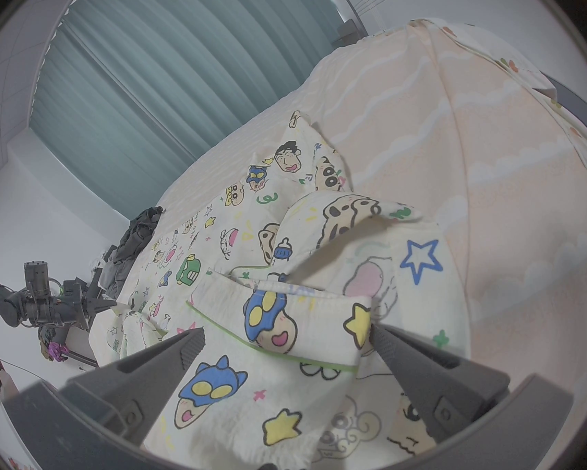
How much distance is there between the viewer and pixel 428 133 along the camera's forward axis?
11.0 cm

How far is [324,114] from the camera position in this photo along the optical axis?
0.25 m

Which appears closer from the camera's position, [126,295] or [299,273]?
[299,273]

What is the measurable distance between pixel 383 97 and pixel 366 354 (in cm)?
23.3

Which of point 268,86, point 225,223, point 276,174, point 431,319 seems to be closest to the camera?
point 431,319

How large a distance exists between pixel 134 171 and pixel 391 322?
94.92 inches

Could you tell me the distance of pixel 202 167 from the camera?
836 millimetres

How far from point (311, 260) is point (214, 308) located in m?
0.09

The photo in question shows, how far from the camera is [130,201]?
5.740ft

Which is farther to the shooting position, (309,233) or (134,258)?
(134,258)

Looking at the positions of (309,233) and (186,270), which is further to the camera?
(186,270)

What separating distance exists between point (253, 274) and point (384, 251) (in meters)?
0.10

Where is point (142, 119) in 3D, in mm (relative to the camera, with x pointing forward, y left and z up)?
(1119, 1363, 1081)

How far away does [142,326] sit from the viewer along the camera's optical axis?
200 mm

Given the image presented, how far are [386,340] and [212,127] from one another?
5.809 ft

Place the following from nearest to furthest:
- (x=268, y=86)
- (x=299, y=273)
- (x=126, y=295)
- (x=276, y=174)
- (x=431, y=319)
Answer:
(x=431, y=319) < (x=299, y=273) < (x=276, y=174) < (x=126, y=295) < (x=268, y=86)

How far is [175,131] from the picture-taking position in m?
1.29

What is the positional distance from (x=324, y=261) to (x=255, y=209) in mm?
106

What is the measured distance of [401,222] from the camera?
3.94 inches

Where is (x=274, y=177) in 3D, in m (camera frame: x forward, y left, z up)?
(0.198, 0.021, 0.065)

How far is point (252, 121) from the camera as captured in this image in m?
0.93

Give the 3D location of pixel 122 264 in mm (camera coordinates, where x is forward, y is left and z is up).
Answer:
(516, 678, -114)

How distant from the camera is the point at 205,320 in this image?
0.13 meters
